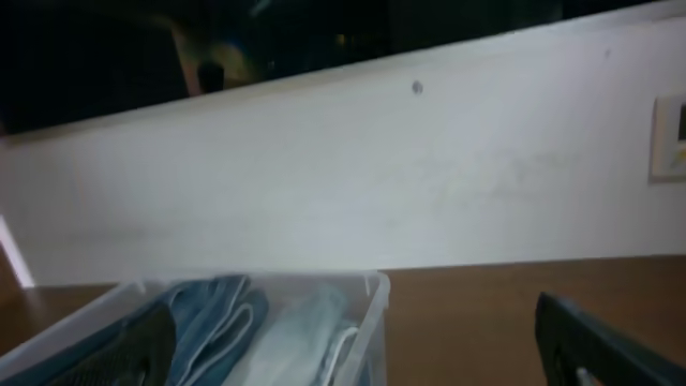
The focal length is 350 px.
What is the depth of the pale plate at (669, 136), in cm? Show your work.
Real span: about 12.9 cm
Edge pixels: (667, 97), (667, 180)
Span in pixels = 180 - 97 = 83 px
Distance from the camera = focal length * real span / span in pixels = 350 * 12.9 / 83 = 54.4 cm
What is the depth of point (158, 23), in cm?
68.4
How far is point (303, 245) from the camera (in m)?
0.717
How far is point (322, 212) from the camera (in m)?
0.690
